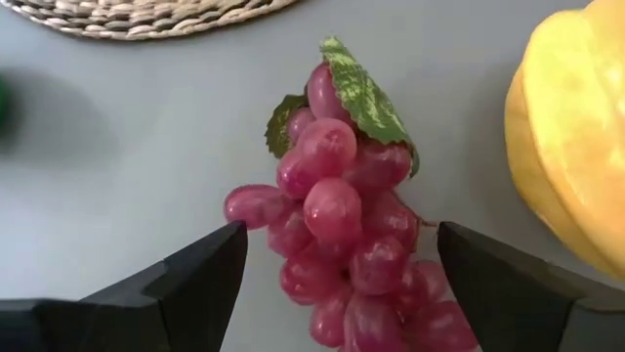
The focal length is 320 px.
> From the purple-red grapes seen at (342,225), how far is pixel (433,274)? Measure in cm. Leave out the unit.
4.6
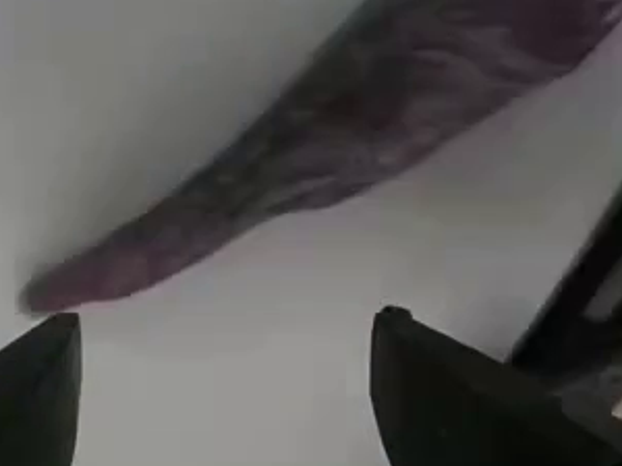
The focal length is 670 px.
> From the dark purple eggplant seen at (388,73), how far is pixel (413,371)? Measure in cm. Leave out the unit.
8.2
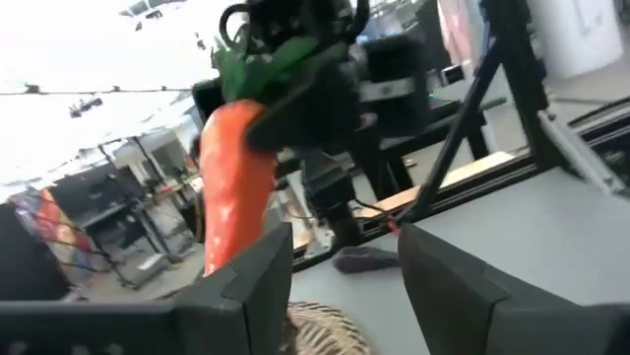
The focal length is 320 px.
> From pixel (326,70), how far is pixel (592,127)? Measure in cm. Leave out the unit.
58.9
